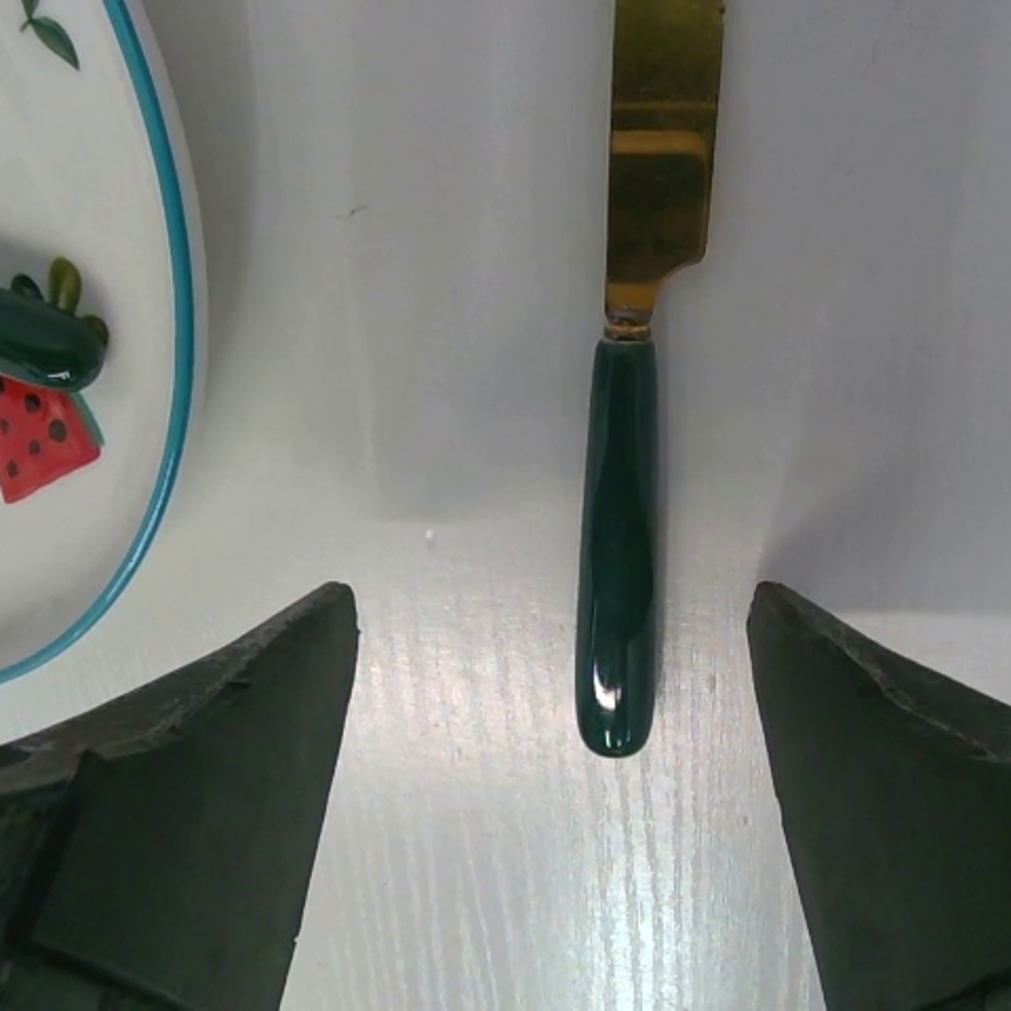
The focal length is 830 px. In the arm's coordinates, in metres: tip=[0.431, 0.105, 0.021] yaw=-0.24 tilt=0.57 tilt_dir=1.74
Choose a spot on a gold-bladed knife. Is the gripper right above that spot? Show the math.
Gold-bladed knife: pixel (668, 41)
Going straight down, the gripper lands at: (562, 574)
Gap right in the image ≈ 0.016 m
Gap up in the image ≈ 0.090 m
Image right, in the arm's axes = (cos(yaw), sin(yaw)) = (cos(-0.24), sin(-0.24)) = (0.971, -0.238)
Image up, in the arm's axes = (-sin(yaw), cos(yaw)) = (0.238, 0.971)
Move = gap right · image right + gap up · image up = 0.016 · (0.971, -0.238) + 0.090 · (0.238, 0.971) = (0.037, 0.084) m
Target = tip + move = (0.431, 0.105) + (0.037, 0.084) = (0.468, 0.189) m
Distance to move = √(0.037² + 0.084²) = 0.092 m
Lined up (within 0.02 m)? 0.092 ≥ 0.02, so no
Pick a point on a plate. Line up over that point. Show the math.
Plate: pixel (32, 137)
Going straight down, the gripper lands at: (562, 574)
Gap right in the image ≈ -0.095 m
Gap up in the image ≈ 0.078 m
Image right, in the arm's axes = (cos(yaw), sin(yaw)) = (cos(-0.24), sin(-0.24)) = (0.971, -0.238)
Image up, in the arm's axes = (-sin(yaw), cos(yaw)) = (0.238, 0.971)
Move = gap right · image right + gap up · image up = -0.095 · (0.971, -0.238) + 0.078 · (0.238, 0.971) = (-0.074, 0.098) m
Target = tip + move = (0.431, 0.105) + (-0.074, 0.098) = (0.357, 0.203) m
Distance to move = √((-0.074)² + 0.098²) = 0.123 m
Lined up before the move (within 0.02 m)? 0.123 ≥ 0.02, so no
